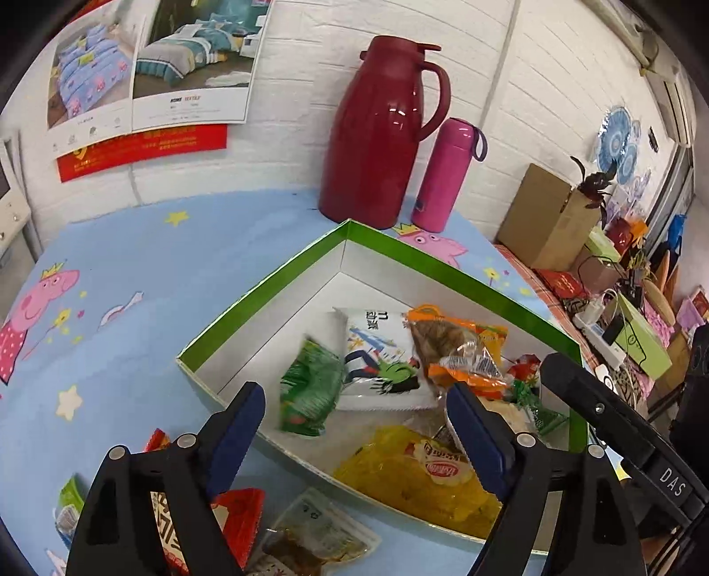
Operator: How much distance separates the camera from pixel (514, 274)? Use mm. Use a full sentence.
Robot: Pixel (514, 274) lies at roughly 407mm from the camera.
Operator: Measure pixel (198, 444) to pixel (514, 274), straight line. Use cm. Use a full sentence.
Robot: distance from pixel (198, 444) to pixel (514, 274) is roughly 48cm
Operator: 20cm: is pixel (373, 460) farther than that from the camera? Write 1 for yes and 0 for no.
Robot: 0
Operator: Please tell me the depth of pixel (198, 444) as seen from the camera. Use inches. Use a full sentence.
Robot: In this image, the depth of pixel (198, 444) is roughly 3in.
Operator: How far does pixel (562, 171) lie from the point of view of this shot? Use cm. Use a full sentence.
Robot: Pixel (562, 171) sits 57cm from the camera.
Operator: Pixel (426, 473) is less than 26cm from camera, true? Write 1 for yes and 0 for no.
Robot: 1
